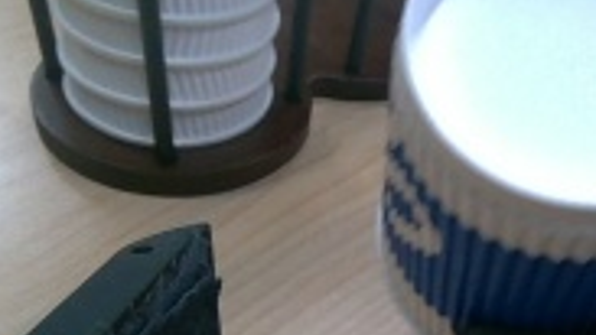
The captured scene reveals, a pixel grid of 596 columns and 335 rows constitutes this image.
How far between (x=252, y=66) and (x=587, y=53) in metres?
0.169

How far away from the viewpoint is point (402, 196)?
13.5 centimetres

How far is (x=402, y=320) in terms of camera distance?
230 mm

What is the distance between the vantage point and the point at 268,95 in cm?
29.3

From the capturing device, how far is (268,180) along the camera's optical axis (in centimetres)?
28.1

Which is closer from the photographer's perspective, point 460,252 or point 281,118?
point 460,252

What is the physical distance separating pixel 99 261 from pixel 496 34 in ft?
0.546

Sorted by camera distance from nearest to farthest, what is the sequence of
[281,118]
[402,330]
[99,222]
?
[402,330] → [99,222] → [281,118]

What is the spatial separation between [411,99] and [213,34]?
0.473ft

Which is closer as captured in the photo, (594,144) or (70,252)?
(594,144)

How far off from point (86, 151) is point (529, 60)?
0.189m

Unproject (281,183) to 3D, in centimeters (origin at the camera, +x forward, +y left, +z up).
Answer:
(27.9, 0.5, -0.7)

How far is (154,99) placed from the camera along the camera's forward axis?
24.7cm

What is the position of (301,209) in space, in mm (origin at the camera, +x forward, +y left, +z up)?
(269, -2, -16)

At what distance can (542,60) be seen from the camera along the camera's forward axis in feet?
0.370

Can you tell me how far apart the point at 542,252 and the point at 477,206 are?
0.014 meters

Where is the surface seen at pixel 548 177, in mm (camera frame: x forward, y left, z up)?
(105, -39, -1)

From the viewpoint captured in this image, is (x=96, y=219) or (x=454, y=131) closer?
(x=454, y=131)

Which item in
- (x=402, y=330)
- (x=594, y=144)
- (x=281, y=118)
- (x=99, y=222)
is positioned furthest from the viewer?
(x=281, y=118)

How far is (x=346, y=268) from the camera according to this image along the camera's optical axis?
247 mm

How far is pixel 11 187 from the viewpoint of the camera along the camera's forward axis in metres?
0.265

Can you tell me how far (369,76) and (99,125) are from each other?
11.9 centimetres

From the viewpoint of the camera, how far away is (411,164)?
0.123 m
